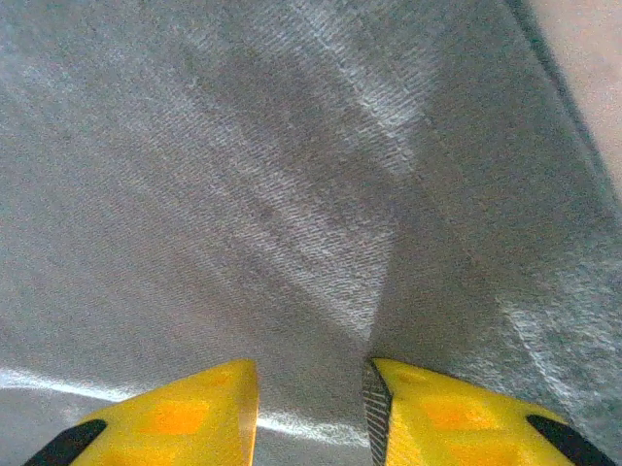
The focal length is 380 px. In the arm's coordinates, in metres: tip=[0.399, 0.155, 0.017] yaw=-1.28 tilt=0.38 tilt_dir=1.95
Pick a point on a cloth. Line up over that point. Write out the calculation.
Cloth: pixel (243, 194)
Going straight down, the gripper lands at: (318, 366)
Gap right in the image ≈ -0.016 m
Gap up in the image ≈ 0.045 m
Image right, in the arm's axes = (cos(yaw), sin(yaw)) = (cos(-1.28), sin(-1.28)) = (0.287, -0.958)
Image up, in the arm's axes = (-sin(yaw), cos(yaw)) = (0.958, 0.287)
Move = gap right × image right + gap up × image up = -0.016 × (0.287, -0.958) + 0.045 × (0.958, 0.287) = (0.039, 0.028) m
New position = tip + move = (0.399, 0.155) + (0.039, 0.028) = (0.438, 0.183) m
Distance to move = √(0.039² + 0.028²) = 0.048 m
Lined up to begin with (within 0.02 m)? 0.048 ≥ 0.02, so no
